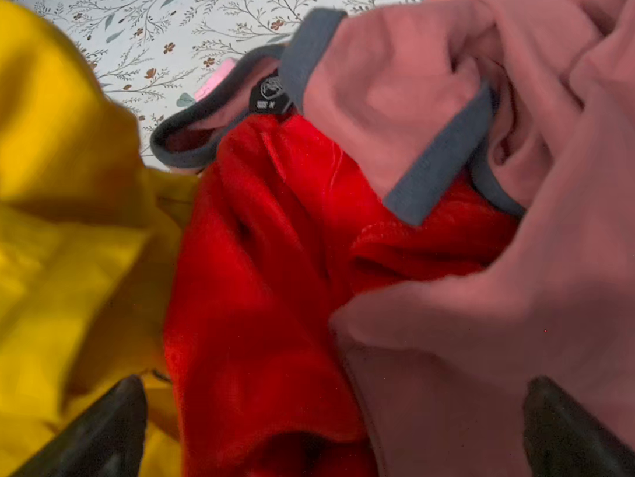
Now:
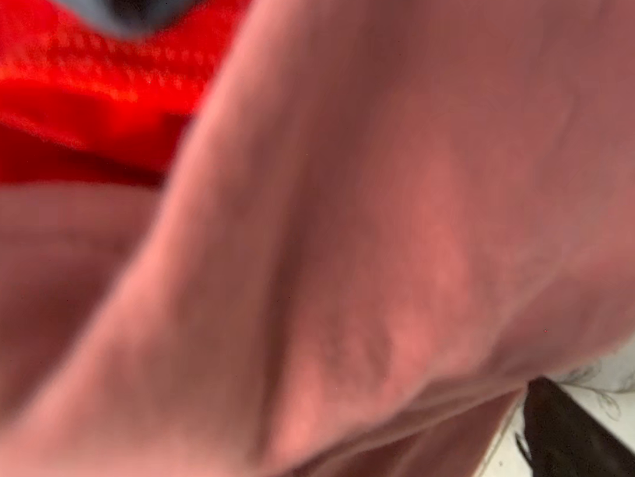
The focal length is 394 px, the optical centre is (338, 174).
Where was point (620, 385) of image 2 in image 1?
hidden
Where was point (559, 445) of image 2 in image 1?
on the gripper
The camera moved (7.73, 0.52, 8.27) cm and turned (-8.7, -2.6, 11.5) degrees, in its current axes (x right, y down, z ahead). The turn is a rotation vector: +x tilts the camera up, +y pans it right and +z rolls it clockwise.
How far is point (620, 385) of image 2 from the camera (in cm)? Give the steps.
Match in image 1: hidden, so can't triangulate
Depth ≈ 14.5 cm
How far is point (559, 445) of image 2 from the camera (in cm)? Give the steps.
Match in image 1: it moves with the camera, so can't triangulate
Depth ≈ 8.2 cm
